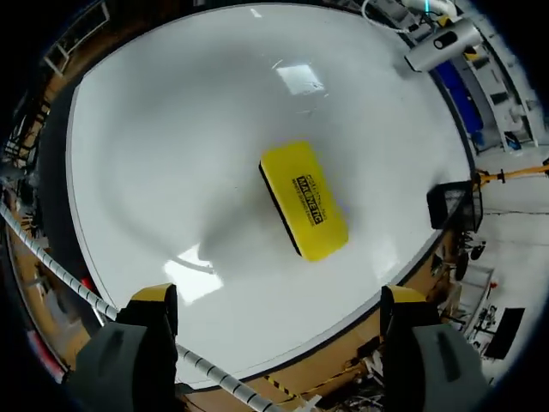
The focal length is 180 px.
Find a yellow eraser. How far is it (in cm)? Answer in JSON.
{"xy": [290, 169], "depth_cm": 15.6}
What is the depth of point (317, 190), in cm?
16.1
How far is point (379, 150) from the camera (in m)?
0.21
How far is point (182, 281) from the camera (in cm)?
15.6
